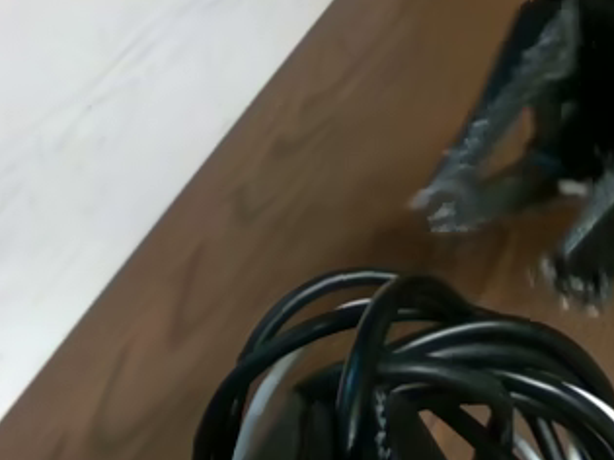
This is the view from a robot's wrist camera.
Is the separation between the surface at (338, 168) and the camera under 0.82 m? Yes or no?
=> yes
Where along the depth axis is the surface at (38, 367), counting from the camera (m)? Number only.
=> 0.569
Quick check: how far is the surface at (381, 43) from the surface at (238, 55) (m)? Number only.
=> 0.174
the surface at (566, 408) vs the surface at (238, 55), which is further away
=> surface at (238, 55)
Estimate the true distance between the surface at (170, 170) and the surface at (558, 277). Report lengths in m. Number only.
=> 0.548
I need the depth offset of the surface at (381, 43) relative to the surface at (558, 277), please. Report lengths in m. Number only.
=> 0.601
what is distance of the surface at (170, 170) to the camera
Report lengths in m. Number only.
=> 0.655
